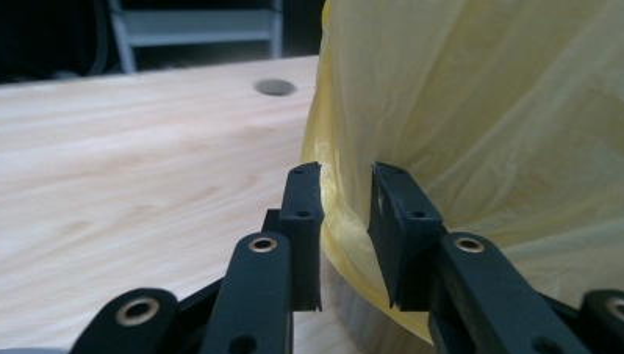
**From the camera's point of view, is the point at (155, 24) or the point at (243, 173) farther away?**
The point at (155, 24).

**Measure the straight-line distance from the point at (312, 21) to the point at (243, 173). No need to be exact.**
2.0 m.

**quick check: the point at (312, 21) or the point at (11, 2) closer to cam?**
The point at (11, 2).

